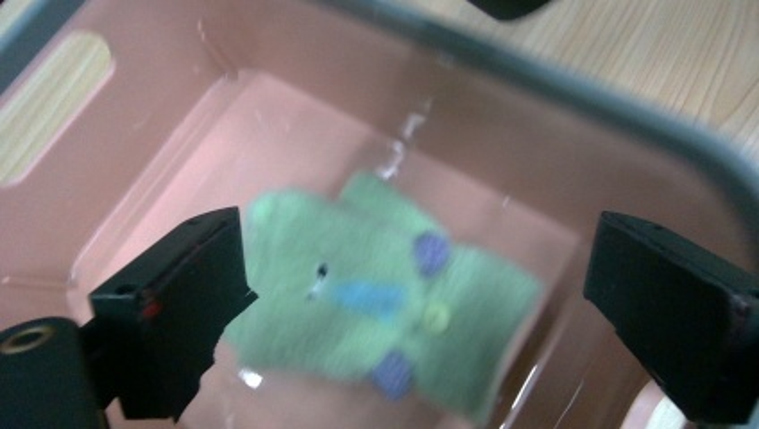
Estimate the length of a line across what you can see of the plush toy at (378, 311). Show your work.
Real size: about 7.2 cm
Edges: (362, 380), (405, 199)
Size in the image = sqrt((405 - 362)^2 + (380 - 199)^2) = 186 px
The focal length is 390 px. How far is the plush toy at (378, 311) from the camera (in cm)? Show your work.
Depth = focal length * real size / size in the image = 390 * 7.2 / 186 = 15.1 cm
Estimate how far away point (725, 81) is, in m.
0.19
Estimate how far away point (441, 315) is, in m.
0.14
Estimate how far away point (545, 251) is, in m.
0.18
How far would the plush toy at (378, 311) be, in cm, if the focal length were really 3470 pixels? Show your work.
Depth = focal length * real size / size in the image = 3470 * 7.2 / 186 = 134.3 cm
